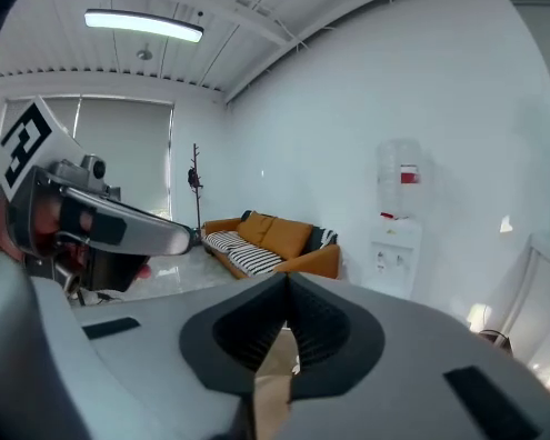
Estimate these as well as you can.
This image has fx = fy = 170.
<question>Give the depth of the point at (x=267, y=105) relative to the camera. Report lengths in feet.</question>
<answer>approximately 6.4 feet</answer>
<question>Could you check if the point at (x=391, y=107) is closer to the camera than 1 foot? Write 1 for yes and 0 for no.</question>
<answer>0</answer>
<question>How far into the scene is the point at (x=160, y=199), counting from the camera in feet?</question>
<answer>approximately 8.7 feet</answer>
